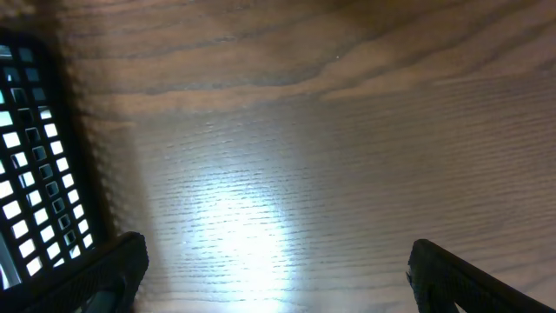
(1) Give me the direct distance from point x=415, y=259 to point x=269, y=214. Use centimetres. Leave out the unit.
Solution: 14.4
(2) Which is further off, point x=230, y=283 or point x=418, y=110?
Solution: point x=230, y=283
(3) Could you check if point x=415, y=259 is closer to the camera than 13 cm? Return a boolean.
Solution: True
